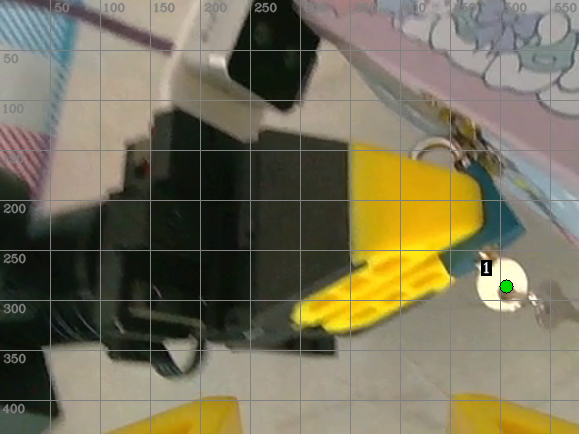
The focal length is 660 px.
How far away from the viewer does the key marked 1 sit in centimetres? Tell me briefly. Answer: Around 17.7 centimeters.
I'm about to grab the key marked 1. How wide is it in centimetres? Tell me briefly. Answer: It's about 1.3 centimeters across.
